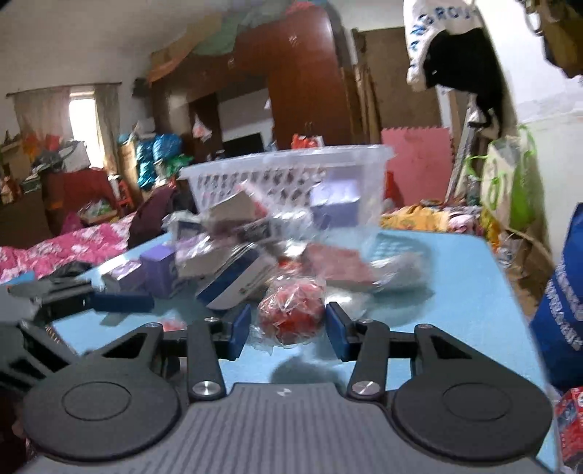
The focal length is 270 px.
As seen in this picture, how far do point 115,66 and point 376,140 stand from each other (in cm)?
379.0

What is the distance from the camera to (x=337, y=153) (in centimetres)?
23.7

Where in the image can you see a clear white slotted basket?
(292, 157)

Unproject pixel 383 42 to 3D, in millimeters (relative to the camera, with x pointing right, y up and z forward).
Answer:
(989, 2107, 2131)

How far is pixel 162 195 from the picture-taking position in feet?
4.418

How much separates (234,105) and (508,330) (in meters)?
3.588

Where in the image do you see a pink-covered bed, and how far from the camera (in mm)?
(73, 248), 1241 mm

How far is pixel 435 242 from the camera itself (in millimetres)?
331

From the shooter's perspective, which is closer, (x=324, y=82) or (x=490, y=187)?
(x=490, y=187)

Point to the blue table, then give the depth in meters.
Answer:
(456, 284), 0.232 meters

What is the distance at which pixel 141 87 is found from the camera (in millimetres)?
3137

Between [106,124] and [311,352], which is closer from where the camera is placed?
[311,352]

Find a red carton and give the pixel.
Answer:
(568, 419)

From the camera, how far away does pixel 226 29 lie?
2274mm

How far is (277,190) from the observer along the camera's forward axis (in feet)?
0.968

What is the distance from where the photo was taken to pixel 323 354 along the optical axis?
0.177m

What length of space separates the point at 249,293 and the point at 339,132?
235.9 cm

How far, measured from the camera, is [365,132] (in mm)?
2454

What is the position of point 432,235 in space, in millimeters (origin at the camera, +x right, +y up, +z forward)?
(207, 13, 355)

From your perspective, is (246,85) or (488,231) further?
(246,85)

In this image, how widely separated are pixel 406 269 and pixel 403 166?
8.488 feet

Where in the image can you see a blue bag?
(561, 292)
